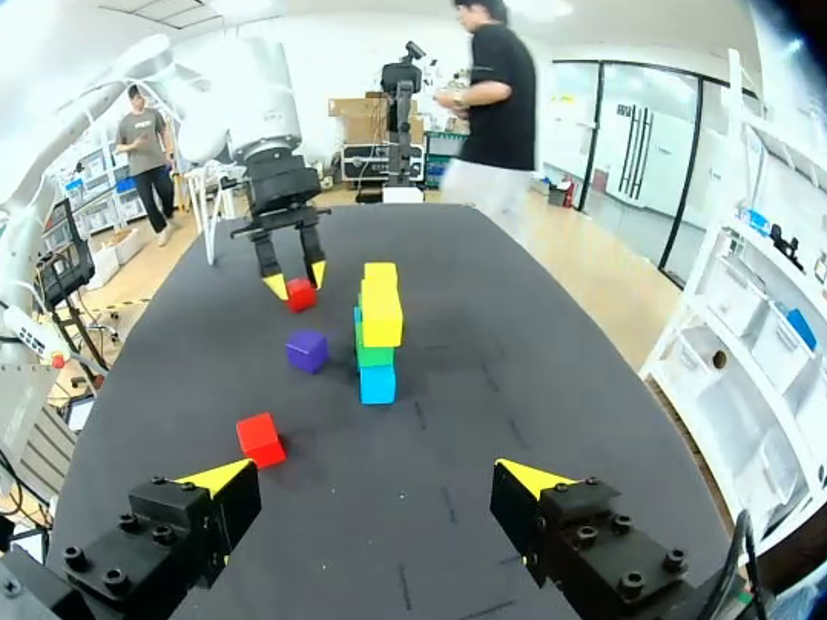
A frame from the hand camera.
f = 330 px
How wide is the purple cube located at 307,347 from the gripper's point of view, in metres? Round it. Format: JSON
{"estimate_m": 0.04}
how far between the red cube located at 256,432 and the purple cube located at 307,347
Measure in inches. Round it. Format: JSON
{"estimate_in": 4}
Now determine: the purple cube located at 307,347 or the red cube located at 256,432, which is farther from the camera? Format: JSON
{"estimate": "purple cube"}
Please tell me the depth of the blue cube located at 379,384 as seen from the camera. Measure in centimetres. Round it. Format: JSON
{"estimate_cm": 29}
